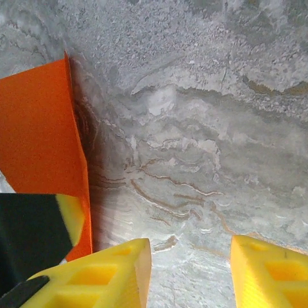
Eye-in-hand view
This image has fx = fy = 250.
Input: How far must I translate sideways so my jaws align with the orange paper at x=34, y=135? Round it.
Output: left 13 centimetres
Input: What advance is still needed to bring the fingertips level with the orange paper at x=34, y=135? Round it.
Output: 12 centimetres
